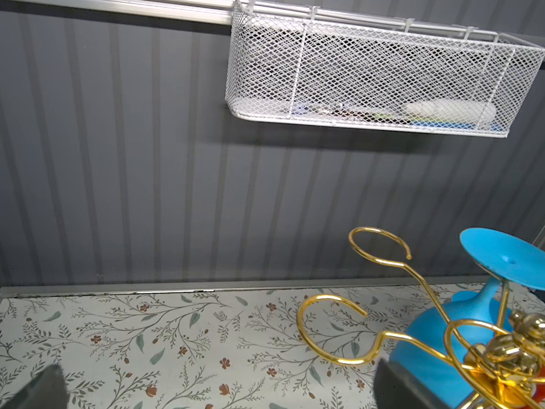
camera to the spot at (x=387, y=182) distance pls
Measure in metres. around 0.653 m
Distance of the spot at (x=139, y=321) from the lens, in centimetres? around 52.1 cm
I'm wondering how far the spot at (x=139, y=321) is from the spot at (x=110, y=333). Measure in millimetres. around 51 mm
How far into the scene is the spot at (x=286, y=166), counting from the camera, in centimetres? around 57.6 cm
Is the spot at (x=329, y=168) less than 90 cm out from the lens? yes
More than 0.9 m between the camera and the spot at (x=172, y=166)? no
